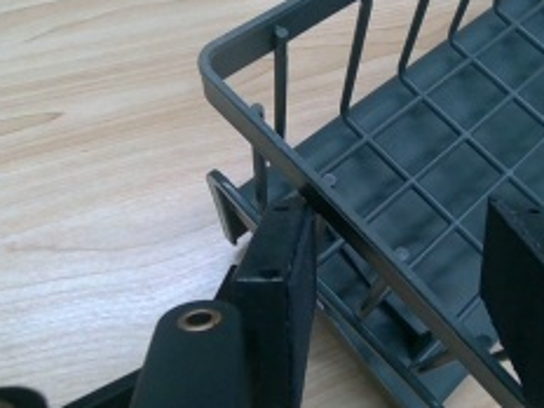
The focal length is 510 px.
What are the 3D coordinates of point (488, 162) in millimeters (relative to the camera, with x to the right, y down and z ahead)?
(84, -16, 187)

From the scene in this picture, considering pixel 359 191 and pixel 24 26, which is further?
pixel 24 26

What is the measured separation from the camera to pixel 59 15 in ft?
0.864

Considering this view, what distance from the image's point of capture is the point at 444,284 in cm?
17.0

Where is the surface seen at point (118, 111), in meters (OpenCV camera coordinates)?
(-0.066, -0.040, 0.235)

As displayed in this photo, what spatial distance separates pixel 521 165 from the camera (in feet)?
0.633

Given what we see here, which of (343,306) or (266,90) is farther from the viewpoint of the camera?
(266,90)

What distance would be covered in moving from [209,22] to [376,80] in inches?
3.45

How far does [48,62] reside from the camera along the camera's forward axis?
0.820 feet

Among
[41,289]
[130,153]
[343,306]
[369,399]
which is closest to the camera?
[343,306]

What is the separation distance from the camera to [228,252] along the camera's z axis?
20.1 cm

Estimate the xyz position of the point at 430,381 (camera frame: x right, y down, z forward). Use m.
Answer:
(0.052, 0.058, 0.161)

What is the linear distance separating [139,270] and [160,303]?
1.6cm

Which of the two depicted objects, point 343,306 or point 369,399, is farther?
point 369,399

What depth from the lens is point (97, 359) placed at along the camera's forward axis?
185 millimetres

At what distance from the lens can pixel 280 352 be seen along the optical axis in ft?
0.253

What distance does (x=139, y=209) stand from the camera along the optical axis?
0.695 ft

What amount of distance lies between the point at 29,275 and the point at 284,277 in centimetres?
15.4

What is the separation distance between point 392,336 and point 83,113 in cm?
16.2

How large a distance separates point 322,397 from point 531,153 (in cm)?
12.1

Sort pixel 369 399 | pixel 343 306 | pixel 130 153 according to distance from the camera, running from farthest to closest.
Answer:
1. pixel 130 153
2. pixel 369 399
3. pixel 343 306

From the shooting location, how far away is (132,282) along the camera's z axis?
0.198 m

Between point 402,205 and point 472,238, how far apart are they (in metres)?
0.028
